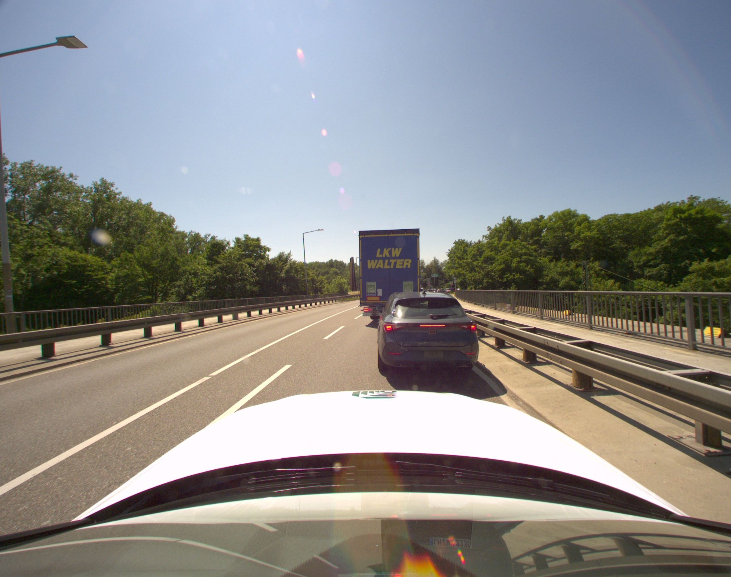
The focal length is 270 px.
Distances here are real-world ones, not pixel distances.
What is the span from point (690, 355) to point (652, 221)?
71.3 metres

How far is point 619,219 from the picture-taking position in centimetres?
5576

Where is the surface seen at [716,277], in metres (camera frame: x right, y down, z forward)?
(40.70, -1.13, 32.18)

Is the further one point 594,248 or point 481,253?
point 594,248

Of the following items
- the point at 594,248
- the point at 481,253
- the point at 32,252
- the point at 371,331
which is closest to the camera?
the point at 371,331

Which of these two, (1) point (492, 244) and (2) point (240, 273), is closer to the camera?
(2) point (240, 273)

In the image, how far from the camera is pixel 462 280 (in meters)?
46.6

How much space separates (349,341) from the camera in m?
7.87

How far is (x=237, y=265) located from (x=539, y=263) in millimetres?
48601

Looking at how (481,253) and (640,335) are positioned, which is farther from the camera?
(481,253)

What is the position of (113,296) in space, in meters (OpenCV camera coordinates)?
(-34.69, 1.25, 36.87)

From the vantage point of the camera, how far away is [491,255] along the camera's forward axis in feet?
155

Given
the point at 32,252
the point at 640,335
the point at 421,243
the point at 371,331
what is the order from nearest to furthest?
the point at 640,335, the point at 371,331, the point at 421,243, the point at 32,252

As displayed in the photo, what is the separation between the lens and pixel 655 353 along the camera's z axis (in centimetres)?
468

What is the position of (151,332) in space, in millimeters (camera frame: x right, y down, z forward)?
(-7217, 1467, 9000)

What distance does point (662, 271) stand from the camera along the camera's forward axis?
4650 cm

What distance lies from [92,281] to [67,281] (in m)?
2.20

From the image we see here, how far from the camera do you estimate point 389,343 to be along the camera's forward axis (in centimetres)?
438

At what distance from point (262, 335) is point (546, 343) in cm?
826

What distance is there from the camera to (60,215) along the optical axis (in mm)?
44647

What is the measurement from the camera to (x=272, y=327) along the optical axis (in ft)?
38.0

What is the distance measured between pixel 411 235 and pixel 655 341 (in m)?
7.91

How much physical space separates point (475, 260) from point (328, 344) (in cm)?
4718
